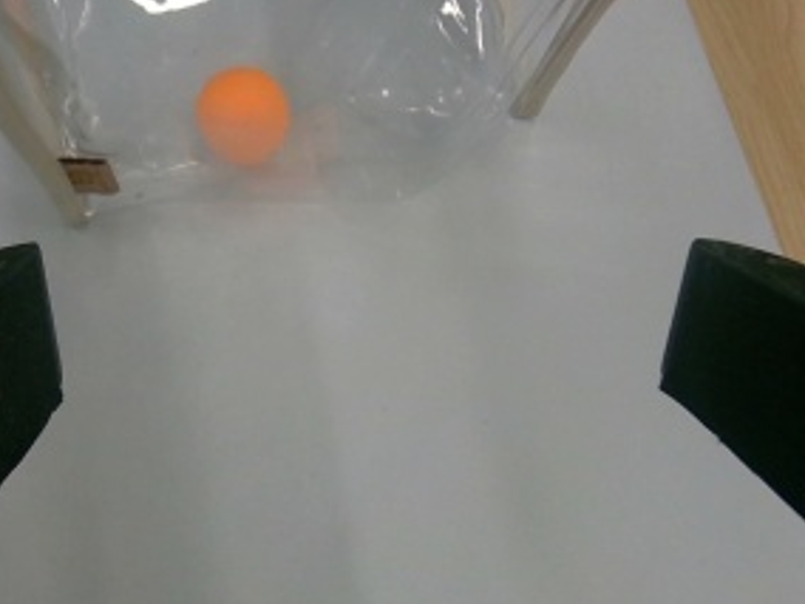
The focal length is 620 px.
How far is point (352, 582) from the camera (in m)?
0.260
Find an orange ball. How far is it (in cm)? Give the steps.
Pixel: (245, 114)
Opposite edges: (243, 69), (243, 165)
Size in the image = 165 - 69 = 96 px
Physical size ≈ 4.9 cm
Distance = focal length * physical size / size in the image = 620 * 4.9 / 96 = 31.6 cm
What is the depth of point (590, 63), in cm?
31.5
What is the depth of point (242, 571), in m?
0.258
